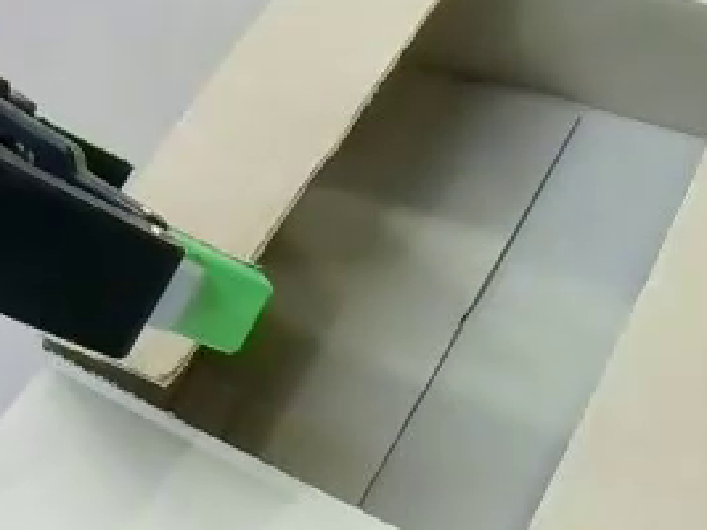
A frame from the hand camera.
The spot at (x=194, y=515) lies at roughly 12.7 inches from the camera.
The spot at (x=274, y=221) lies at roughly 12.3 inches from the camera.
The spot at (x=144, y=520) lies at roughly 12.9 inches from the camera.
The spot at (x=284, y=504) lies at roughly 12.4 inches from the camera.
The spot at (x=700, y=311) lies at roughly 10.7 inches from the camera.
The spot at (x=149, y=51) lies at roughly 24.5 inches from the camera.
